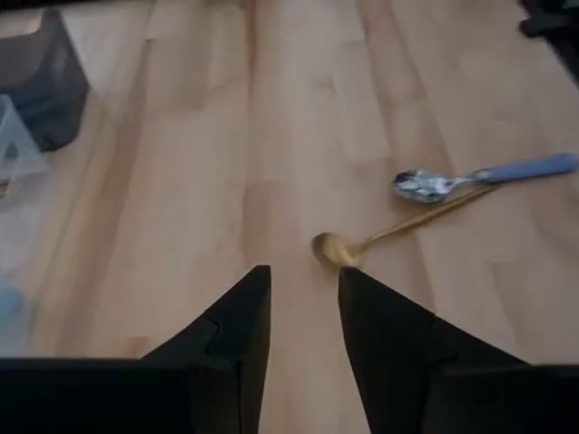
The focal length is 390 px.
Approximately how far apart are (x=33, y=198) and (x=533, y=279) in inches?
16.92

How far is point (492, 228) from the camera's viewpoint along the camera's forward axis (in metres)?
0.316

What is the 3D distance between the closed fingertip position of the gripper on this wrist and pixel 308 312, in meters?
0.179

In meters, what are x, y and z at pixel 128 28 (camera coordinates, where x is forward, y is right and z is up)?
(0.521, -0.219, 0.256)

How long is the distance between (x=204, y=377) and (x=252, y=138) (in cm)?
36.1

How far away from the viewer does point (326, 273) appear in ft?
0.982

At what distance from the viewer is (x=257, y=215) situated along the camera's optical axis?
1.094 ft

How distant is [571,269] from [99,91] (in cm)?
49.3

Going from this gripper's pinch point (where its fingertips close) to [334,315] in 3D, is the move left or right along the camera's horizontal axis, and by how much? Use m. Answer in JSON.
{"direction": "right", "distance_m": 0.026}

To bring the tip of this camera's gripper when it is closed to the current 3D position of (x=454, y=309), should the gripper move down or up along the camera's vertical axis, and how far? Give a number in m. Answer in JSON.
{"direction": "down", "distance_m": 0.045}

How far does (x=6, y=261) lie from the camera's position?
0.319 metres

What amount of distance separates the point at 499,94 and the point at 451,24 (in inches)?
5.27

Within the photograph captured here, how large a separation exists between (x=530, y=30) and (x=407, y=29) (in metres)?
0.136

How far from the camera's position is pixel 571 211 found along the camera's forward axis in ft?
1.053

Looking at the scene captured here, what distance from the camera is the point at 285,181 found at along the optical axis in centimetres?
35.3

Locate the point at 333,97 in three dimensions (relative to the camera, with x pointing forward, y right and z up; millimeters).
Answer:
(417, 46, 127)

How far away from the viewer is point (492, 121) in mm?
384

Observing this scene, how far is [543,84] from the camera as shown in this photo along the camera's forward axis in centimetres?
40.9

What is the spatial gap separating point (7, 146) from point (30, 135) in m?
0.070

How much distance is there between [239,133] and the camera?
1.289 feet

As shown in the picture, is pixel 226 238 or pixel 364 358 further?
pixel 226 238

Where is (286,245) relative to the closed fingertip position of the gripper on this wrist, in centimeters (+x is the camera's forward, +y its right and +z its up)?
(20.6, -0.9, -0.3)

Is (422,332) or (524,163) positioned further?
(524,163)

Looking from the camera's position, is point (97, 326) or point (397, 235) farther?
point (397, 235)

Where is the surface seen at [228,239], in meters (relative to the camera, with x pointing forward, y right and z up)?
(0.321, -0.051, -0.018)

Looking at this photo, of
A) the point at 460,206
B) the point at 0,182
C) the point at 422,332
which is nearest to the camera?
the point at 422,332

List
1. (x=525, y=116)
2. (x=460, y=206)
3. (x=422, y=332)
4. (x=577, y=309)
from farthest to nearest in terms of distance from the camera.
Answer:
(x=525, y=116), (x=460, y=206), (x=577, y=309), (x=422, y=332)
